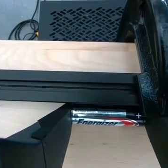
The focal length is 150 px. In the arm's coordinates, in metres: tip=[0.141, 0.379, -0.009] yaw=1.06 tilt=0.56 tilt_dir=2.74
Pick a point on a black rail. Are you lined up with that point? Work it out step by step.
Black rail: pixel (38, 86)
Going straight down, the gripper lands at: (109, 111)
Offset right in the image ≈ -0.039 m
Offset up in the image ≈ 0.012 m
Image right, in the arm's axes = (cos(yaw), sin(yaw)) = (cos(1.06), sin(1.06)) = (0.489, 0.872)
Image up, in the arm's axes = (-sin(yaw), cos(yaw)) = (-0.872, 0.489)
Move = offset right · image right + offset up · image up = -0.039 · (0.489, 0.872) + 0.012 · (-0.872, 0.489) = (-0.030, -0.028) m
New position = tip + move = (0.141, 0.379) + (-0.030, -0.028) = (0.111, 0.351) m
Distance to move = √((-0.030)² + (-0.028)²) = 0.041 m
Lined up (within 0.02 m)? 0.041 ≥ 0.02, so no
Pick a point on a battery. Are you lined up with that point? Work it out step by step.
Battery: pixel (106, 118)
Going straight down, the gripper lands at: (109, 111)
Offset right in the image ≈ -0.003 m
Offset up in the image ≈ -0.005 m
Image right, in the arm's axes = (cos(yaw), sin(yaw)) = (cos(1.06), sin(1.06)) = (0.489, 0.872)
Image up, in the arm's axes = (-sin(yaw), cos(yaw)) = (-0.872, 0.489)
Move = offset right · image right + offset up · image up = -0.003 · (0.489, 0.872) + (-0.005) · (-0.872, 0.489) = (0.003, -0.005) m
New position = tip + move = (0.141, 0.379) + (0.003, -0.005) = (0.144, 0.374) m
Distance to move = √(0.003² + (-0.005)²) = 0.006 m
Lined up (within 0.02 m)? 0.006 < 0.02, so yes
